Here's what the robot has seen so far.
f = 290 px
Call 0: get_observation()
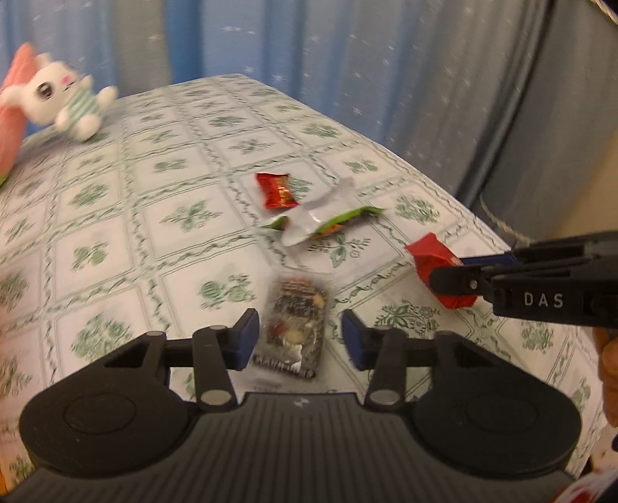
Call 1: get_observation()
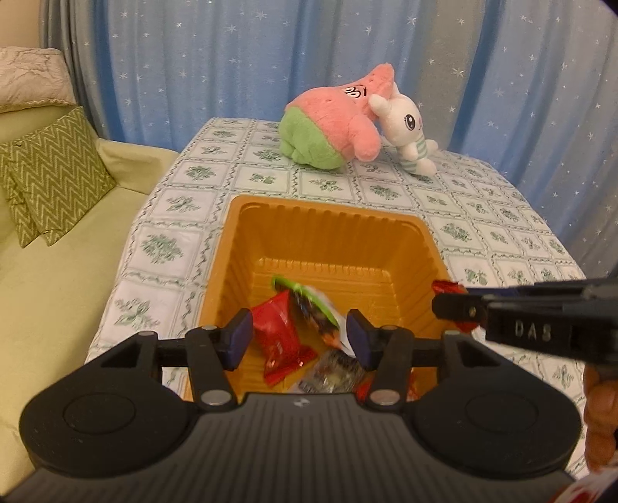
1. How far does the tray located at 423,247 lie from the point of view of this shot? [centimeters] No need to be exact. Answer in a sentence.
It's roughly 29 cm from the lens.
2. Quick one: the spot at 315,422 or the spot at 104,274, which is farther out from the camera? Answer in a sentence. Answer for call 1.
That would be the spot at 104,274.
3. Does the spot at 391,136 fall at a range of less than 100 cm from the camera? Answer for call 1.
yes
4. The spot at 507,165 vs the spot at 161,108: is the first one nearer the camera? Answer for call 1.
yes
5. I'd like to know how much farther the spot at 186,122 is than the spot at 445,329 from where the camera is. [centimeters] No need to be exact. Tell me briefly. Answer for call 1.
68 cm behind.
